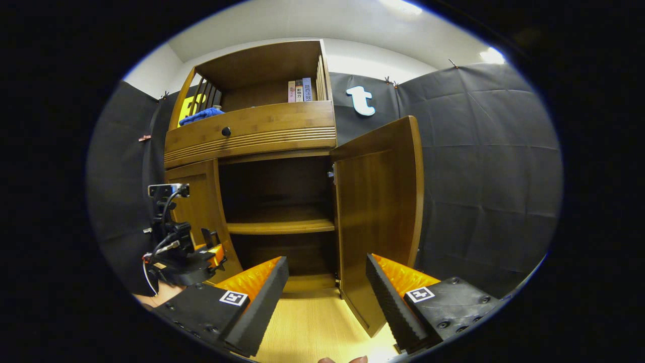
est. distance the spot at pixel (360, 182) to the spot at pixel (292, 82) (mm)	677
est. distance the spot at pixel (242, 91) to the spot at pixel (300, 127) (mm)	698
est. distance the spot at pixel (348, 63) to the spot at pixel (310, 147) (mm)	1316
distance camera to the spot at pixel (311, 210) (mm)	643
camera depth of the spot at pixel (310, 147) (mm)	403
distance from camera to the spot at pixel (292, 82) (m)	0.61
